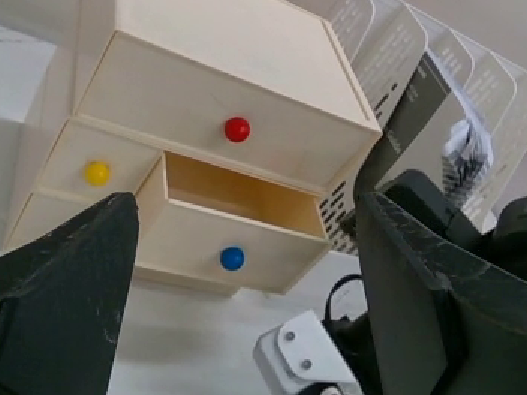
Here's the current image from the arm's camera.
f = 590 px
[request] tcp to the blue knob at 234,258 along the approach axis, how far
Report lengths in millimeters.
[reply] Approx. 132 millimeters
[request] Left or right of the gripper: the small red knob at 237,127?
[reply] Left
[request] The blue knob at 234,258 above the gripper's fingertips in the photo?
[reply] No
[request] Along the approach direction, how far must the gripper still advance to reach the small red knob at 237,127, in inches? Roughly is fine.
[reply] Approx. 8 inches
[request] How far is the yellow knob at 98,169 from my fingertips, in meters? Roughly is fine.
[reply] Approx. 0.31 meters
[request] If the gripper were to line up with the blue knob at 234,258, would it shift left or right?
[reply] Left
